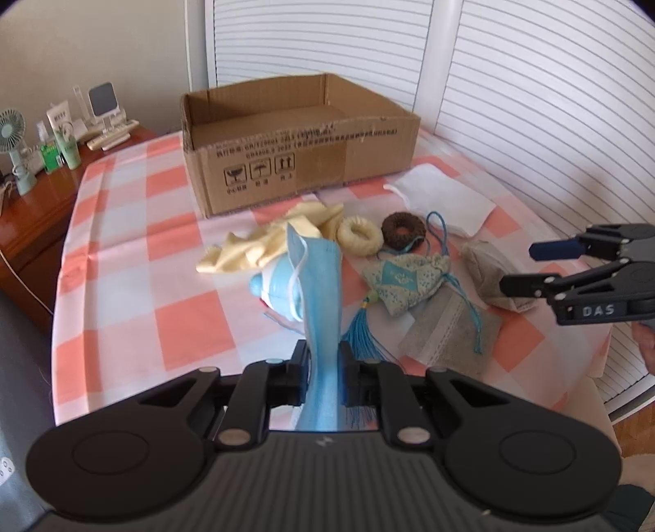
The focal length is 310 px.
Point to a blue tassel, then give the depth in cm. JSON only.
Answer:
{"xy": [405, 278], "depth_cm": 22.9}

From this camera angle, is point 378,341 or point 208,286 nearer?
point 378,341

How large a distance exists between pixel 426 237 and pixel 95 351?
315mm

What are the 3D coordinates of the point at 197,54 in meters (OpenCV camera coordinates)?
(-0.424, -0.745, 0.761)

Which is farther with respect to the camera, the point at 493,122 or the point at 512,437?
the point at 493,122

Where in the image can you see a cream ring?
(360, 235)

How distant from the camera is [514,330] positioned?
0.216m

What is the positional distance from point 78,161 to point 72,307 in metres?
0.500

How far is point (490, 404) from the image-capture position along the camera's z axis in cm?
7.2

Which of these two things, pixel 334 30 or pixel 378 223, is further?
pixel 334 30

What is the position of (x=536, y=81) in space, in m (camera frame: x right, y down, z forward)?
(0.336, -0.305, 0.317)

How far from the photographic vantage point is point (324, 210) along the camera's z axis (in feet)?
0.933

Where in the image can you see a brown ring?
(403, 230)

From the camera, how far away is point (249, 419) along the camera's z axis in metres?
0.064

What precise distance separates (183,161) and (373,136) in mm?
256

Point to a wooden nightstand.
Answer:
[37,213]

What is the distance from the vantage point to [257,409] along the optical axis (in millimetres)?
69

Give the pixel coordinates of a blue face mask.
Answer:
(324, 295)

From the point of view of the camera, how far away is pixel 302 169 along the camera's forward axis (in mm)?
291

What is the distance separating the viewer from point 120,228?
0.898 ft

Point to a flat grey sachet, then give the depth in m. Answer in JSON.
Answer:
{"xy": [446, 332], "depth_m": 0.198}

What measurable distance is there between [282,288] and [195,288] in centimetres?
8.8

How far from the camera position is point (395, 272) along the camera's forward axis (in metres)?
0.233
